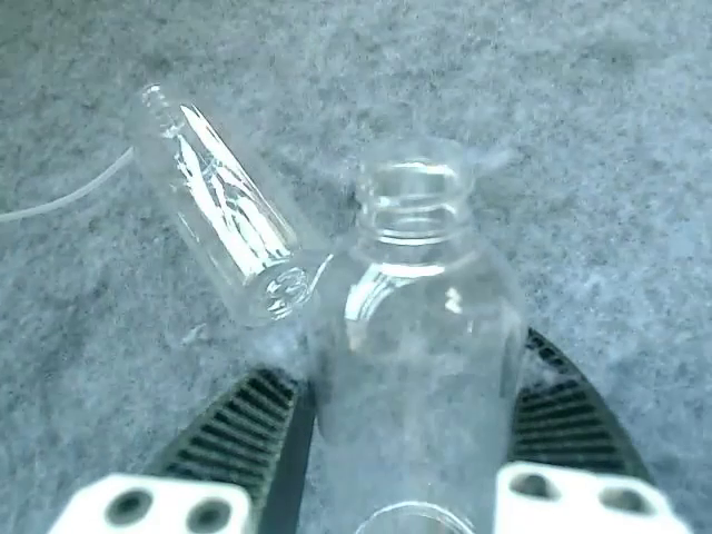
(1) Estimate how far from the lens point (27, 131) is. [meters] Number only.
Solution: 0.245
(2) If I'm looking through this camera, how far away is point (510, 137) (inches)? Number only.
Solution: 8.4
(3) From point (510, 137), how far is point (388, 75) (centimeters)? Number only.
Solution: 6.4
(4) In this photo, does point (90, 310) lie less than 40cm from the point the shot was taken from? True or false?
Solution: True
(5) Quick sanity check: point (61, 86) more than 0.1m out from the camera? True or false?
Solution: True
